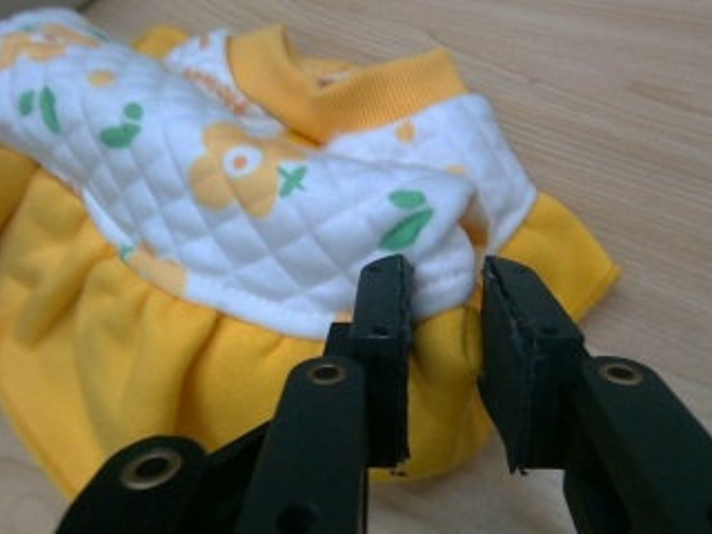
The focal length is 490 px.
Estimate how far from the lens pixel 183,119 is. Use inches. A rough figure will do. about 5 inches
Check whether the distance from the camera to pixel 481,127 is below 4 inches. no
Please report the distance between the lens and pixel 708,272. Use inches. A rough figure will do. about 5 inches
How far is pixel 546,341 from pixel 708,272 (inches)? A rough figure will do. about 4 inches
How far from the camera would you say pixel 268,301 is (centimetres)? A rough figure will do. about 11 centimetres
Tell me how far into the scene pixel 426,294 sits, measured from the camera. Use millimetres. about 98 millimetres
